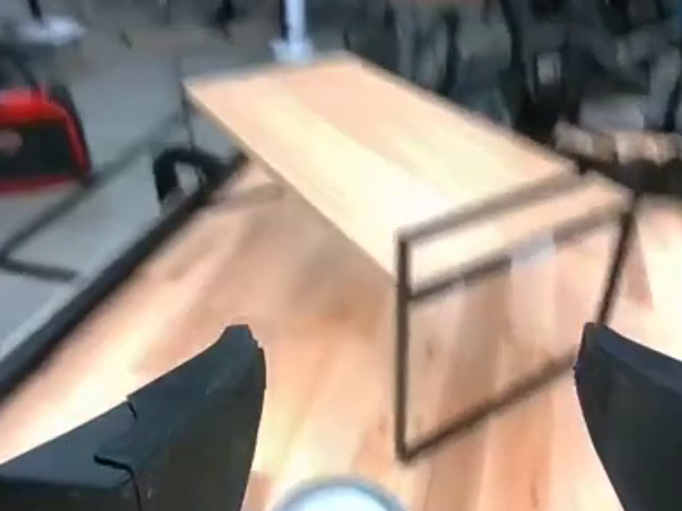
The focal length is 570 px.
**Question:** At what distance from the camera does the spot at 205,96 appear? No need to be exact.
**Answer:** 57 centimetres

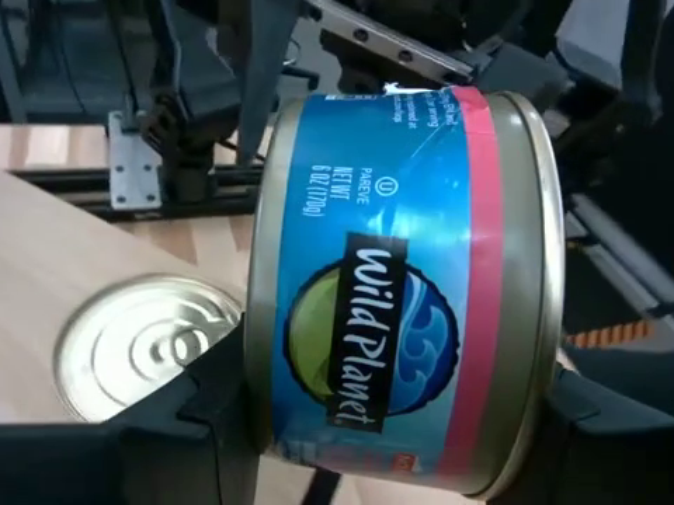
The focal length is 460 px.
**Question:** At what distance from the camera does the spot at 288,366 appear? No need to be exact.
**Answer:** 7 centimetres

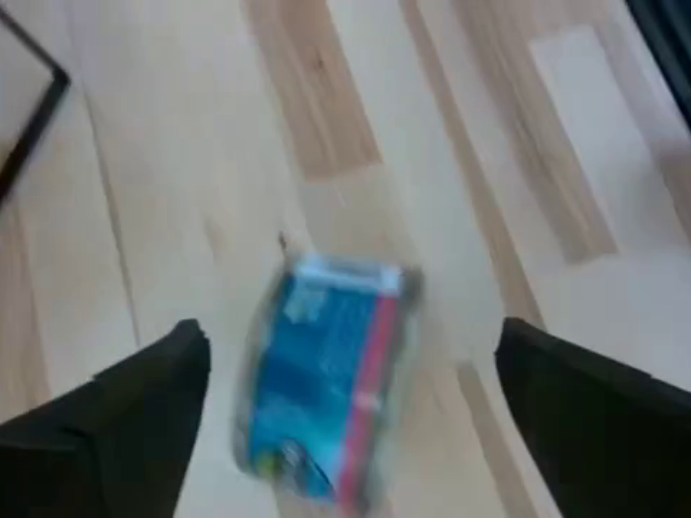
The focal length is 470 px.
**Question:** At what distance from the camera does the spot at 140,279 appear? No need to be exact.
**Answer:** 21 centimetres

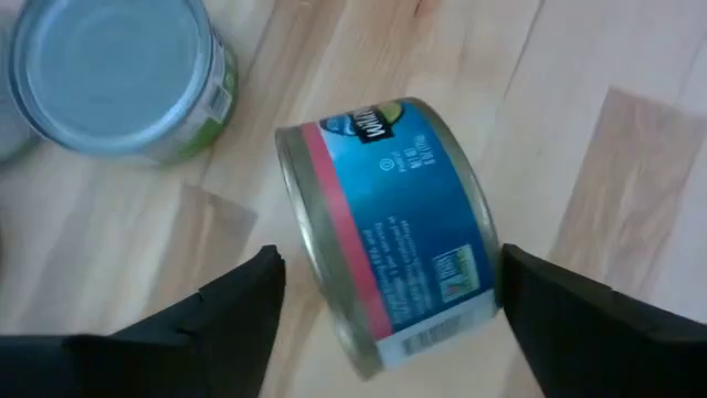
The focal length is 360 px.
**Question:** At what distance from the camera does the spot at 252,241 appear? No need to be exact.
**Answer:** 16 centimetres

